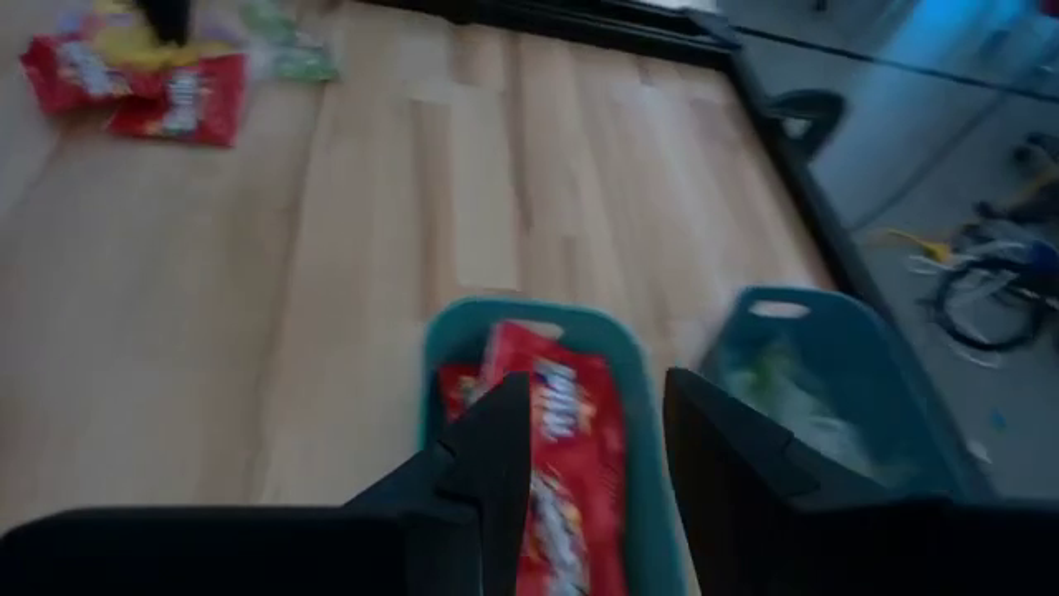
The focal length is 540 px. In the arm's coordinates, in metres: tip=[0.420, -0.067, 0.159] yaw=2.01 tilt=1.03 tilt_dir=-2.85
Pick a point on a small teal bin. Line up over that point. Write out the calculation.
Small teal bin: at (857, 361)
Spot straight below the gripper: (471, 565)
Gap right in the image ≈ 0.217 m
Gap up in the image ≈ 0.114 m
Image right, in the arm's axes = (cos(yaw), sin(yaw)) = (cos(2.01), sin(2.01)) = (-0.425, 0.905)
Image up, in the arm's axes = (-sin(yaw), cos(yaw)) = (-0.905, -0.425)
Move = gap right · image right + gap up · image up = 0.217 · (-0.425, 0.905) + 0.114 · (-0.905, -0.425) = (-0.195, 0.148) m
New position = tip + move = (0.420, -0.067) + (-0.195, 0.148) = (0.225, 0.081) m
Distance to move = √((-0.195)² + 0.148²) = 0.245 m
Lined up before the move (within 0.02 m)? 0.245 ≥ 0.02, so no
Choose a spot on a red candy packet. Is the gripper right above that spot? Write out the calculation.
Red candy packet: at (196, 113)
Spot straight below the gripper: (471, 565)
Gap right in the image ≈ -0.199 m
Gap up in the image ≈ 0.249 m
Image right, in the arm's axes = (cos(yaw), sin(yaw)) = (cos(2.01), sin(2.01)) = (-0.425, 0.905)
Image up, in the arm's axes = (-sin(yaw), cos(yaw)) = (-0.905, -0.425)
Move = gap right · image right + gap up · image up = -0.199 · (-0.425, 0.905) + 0.249 · (-0.905, -0.425) = (-0.141, -0.286) m
New position = tip + move = (0.420, -0.067) + (-0.141, -0.286) = (0.279, -0.353) m
Distance to move = √((-0.141)² + (-0.286)²) = 0.319 m
Lined up (within 0.02 m)? 0.319 ≥ 0.02, so no
